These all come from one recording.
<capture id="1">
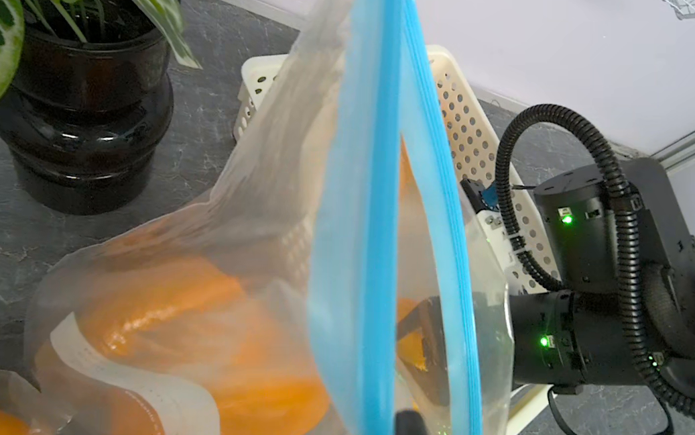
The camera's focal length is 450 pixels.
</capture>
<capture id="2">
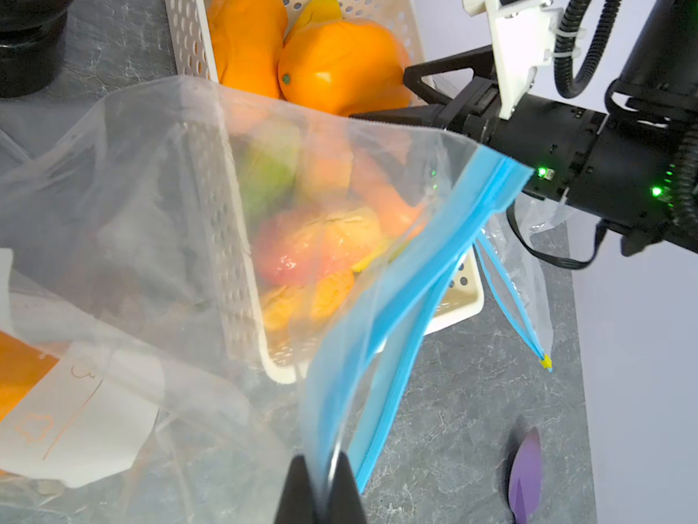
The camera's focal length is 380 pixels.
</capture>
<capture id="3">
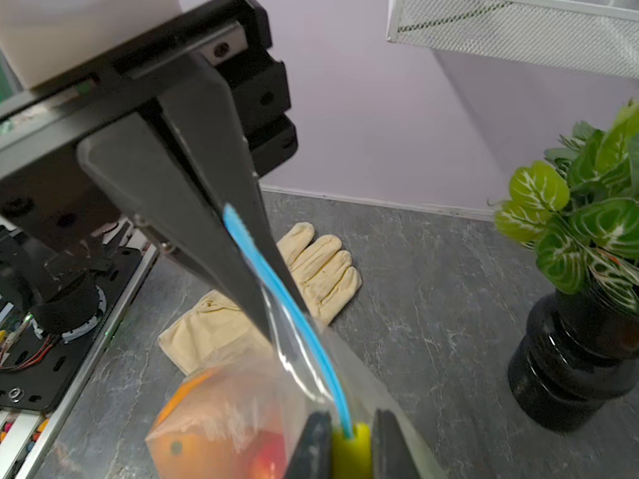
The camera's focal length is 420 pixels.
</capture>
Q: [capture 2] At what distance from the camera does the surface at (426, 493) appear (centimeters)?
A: 42 cm
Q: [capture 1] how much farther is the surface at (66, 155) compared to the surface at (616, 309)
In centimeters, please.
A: 6 cm
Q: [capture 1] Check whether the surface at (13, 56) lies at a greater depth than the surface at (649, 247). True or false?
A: false
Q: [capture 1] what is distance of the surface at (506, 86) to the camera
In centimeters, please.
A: 67 cm
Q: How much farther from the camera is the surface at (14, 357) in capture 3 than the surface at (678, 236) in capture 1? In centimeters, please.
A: 27 cm
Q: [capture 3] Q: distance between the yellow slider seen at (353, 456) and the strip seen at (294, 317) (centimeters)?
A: 3 cm
